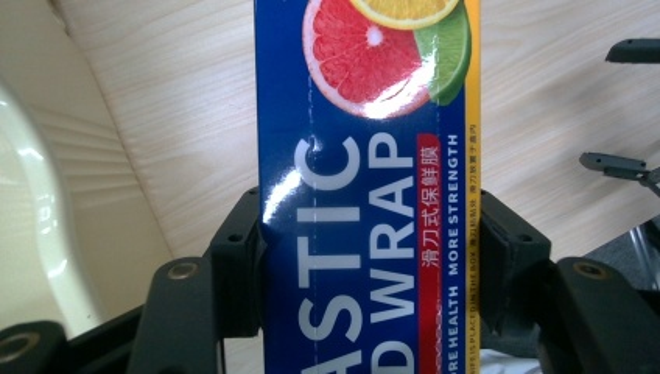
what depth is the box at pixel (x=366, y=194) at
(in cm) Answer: 8
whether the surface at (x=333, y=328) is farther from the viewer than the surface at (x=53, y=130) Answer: no
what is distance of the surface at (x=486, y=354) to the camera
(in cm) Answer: 44
